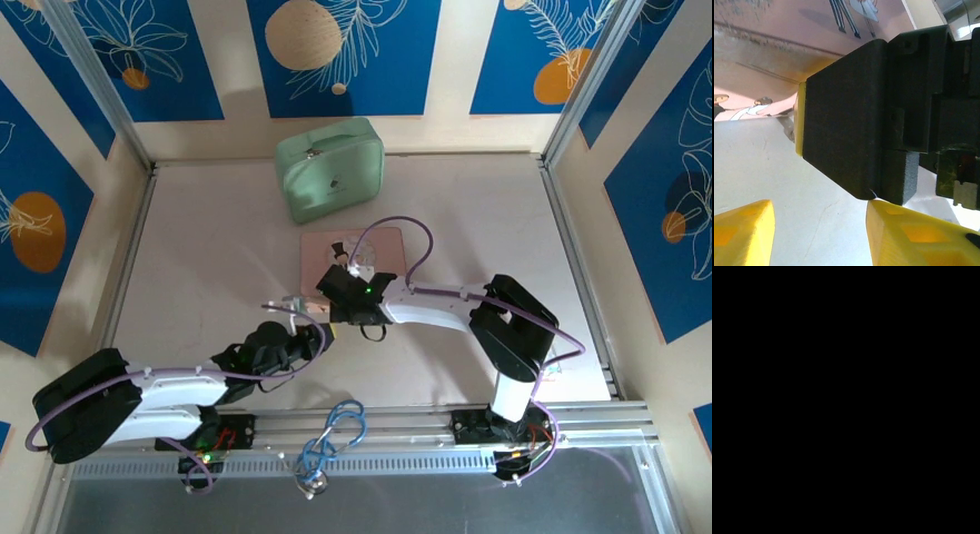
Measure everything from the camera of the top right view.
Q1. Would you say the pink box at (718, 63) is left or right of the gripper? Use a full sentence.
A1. To center on the pink box at (718, 63), the arm must translate left.

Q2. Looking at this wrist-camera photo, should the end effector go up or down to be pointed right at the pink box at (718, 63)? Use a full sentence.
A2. In the camera picture, the jaws need to travel toward the pink box at (718, 63) by going up.

